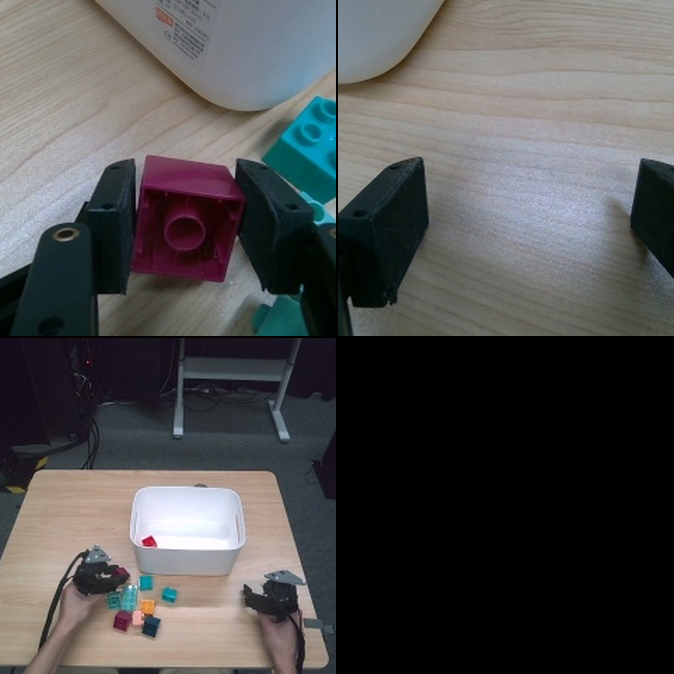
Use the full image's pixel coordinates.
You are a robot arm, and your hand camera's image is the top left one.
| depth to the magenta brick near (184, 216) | 82 millimeters |
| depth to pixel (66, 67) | 144 millimeters |
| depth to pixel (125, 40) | 159 millimeters |
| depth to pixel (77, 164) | 122 millimeters |
